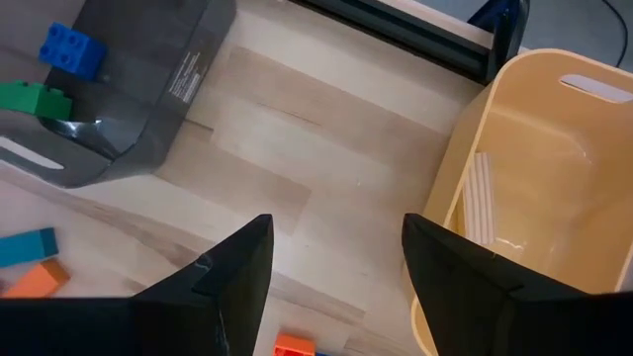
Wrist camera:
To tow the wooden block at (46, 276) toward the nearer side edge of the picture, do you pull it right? no
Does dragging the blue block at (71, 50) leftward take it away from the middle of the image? yes
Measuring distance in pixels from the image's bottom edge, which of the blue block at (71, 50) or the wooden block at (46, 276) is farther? the blue block
